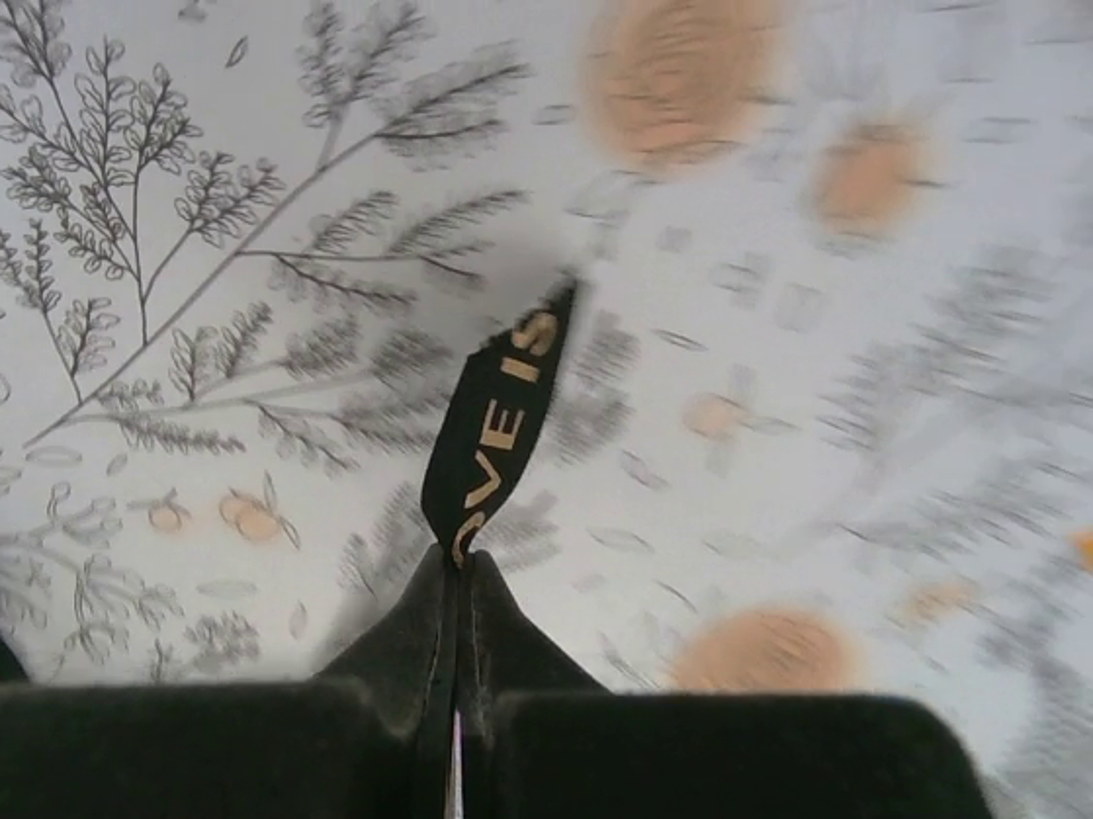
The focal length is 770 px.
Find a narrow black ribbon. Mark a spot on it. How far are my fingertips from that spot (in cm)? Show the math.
Where the fingertips would meet: pixel (462, 565), depth: about 14.9 cm
Narrow black ribbon: pixel (499, 405), depth: about 13.9 cm
Ahead = object depth - fingertip depth = 13.9 - 14.9 = -1.0 cm
Right of the fingertips: about 0.7 cm
Down from the fingertips: about -3.0 cm
Straight-line distance = sqrt(ahead^2 + right^2 + down^2) = sqrt((-1.0)^2 + 0.7^2 + (-3.0)^2) = 3.2 cm
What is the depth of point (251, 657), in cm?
19.3
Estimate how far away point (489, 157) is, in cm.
12.8
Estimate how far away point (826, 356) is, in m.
0.146
